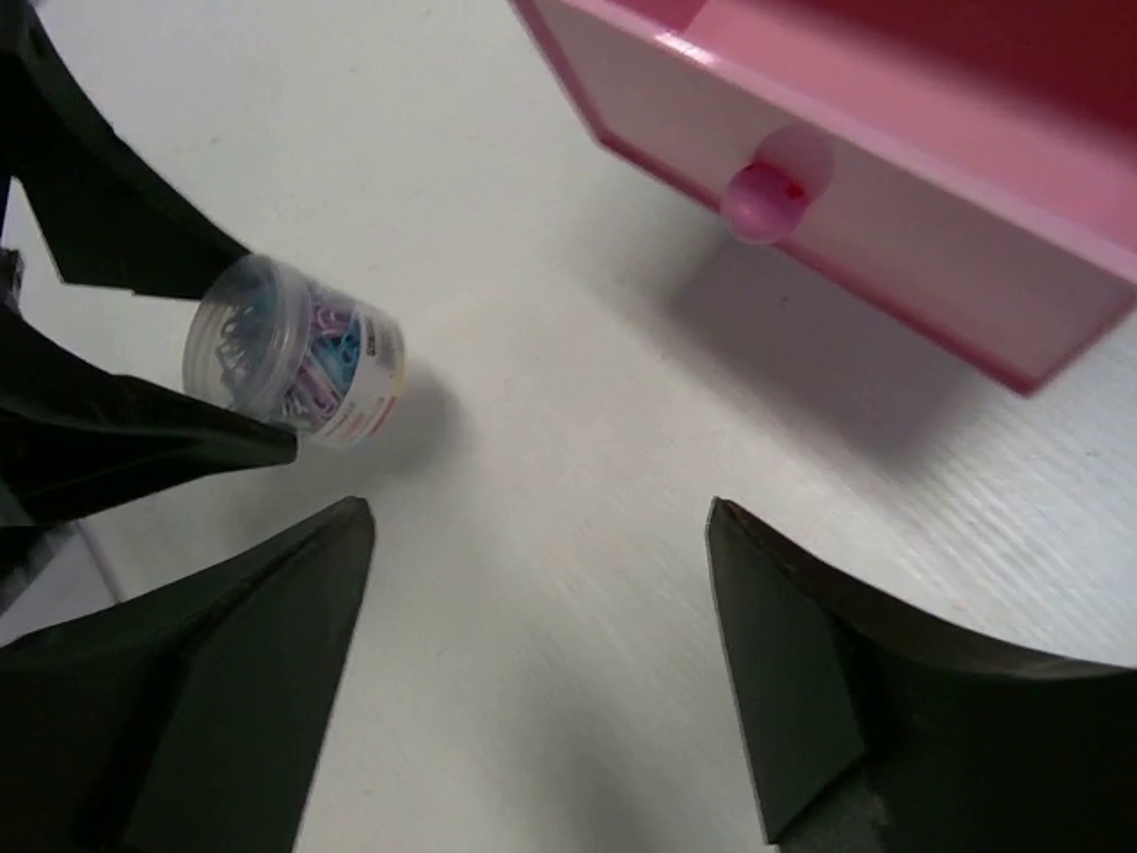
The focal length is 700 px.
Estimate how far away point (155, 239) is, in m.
0.227
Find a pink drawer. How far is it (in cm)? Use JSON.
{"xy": [956, 150], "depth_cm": 18.7}
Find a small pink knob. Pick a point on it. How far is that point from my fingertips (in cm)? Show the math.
Where the fingertips would meet: at (539, 514), depth ≈ 14.9 cm
Small pink knob: at (764, 199), depth ≈ 16.0 cm
Forward = object depth - fingertip depth = 16.0 - 14.9 = 1.1 cm
Right of the fingertips ≈ 5.1 cm
Down from the fingertips ≈ -7.1 cm
Distance = √(forward² + right² + down²) = √(1.1² + 5.1² + (-7.1)²) = 8.8 cm
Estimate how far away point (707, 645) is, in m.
0.265
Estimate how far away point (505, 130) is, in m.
0.343
